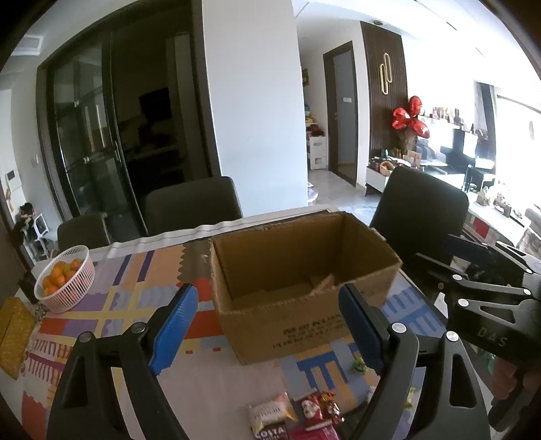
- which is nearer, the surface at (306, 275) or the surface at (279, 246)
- The surface at (279, 246).
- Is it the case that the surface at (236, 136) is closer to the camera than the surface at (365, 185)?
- Yes.
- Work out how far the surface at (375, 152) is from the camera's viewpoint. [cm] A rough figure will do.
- 219 centimetres.
